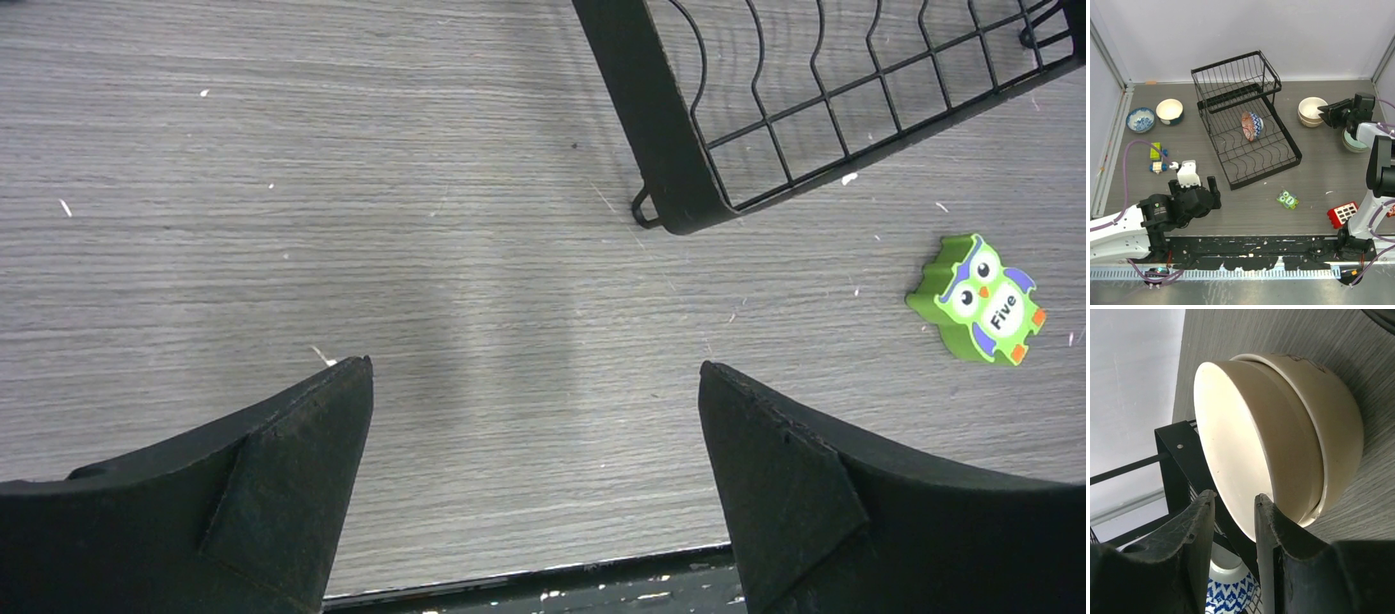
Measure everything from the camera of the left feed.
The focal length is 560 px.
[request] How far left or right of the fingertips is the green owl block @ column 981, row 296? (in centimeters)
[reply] The lateral offset of the green owl block @ column 981, row 296 from the gripper fingertips is 24.1 centimeters to the right.
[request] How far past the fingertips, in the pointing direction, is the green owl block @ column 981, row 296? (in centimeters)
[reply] For the fingertips to be even with the green owl block @ column 981, row 296, the arm must advance 11.5 centimeters.
